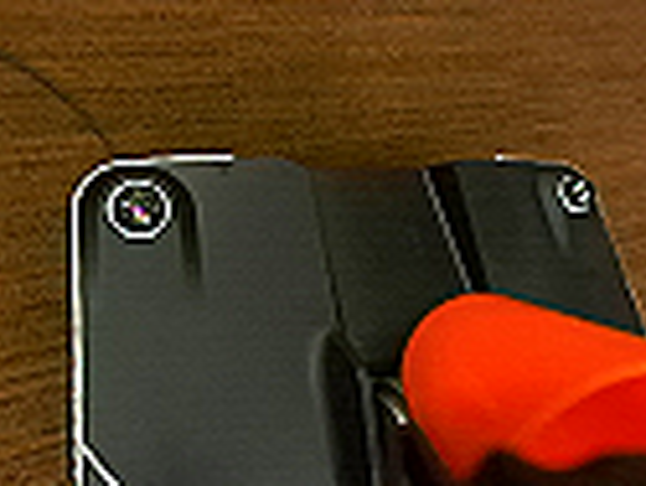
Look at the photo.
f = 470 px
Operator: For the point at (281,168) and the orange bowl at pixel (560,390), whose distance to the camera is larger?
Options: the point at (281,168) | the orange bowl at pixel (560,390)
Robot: the point at (281,168)
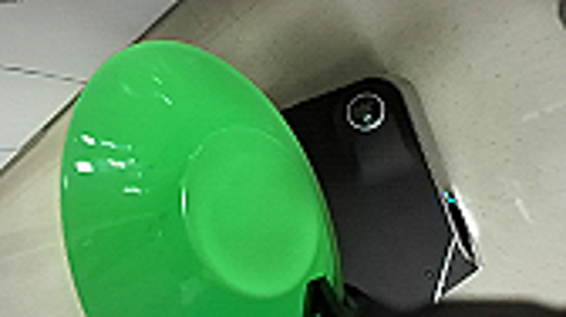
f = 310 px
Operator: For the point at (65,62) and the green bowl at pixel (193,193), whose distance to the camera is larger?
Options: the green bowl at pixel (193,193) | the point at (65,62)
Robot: the point at (65,62)
